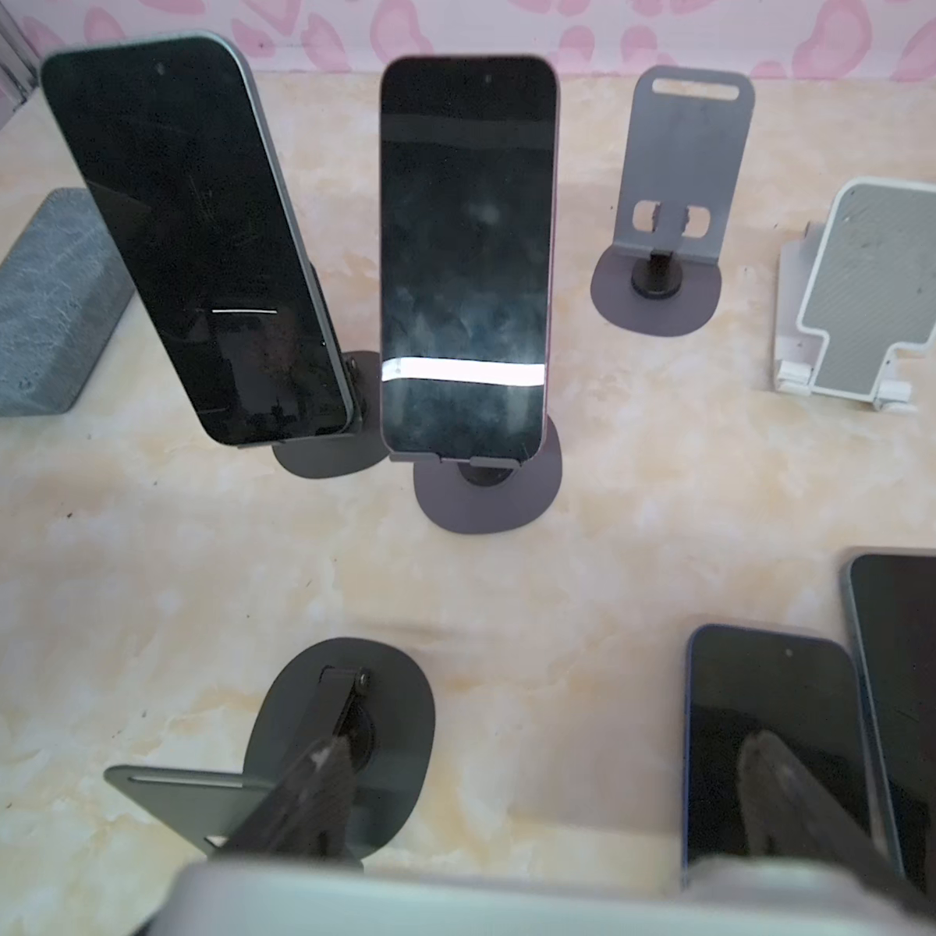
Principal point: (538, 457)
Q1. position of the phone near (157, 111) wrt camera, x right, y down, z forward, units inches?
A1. [-5.4, -4.7, 7.3]

